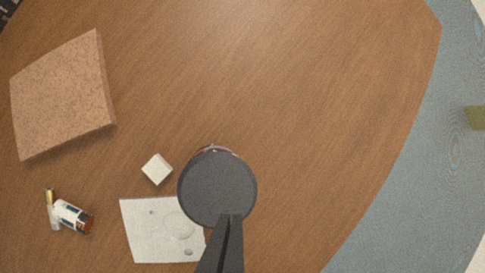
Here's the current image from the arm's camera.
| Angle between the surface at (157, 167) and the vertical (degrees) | 90° |
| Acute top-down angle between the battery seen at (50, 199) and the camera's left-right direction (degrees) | 88° |
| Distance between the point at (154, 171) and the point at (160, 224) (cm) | 7.6 cm |
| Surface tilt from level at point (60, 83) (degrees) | 0° |
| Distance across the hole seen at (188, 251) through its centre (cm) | 1.3 cm |
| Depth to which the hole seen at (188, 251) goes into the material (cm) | 0.5 cm |
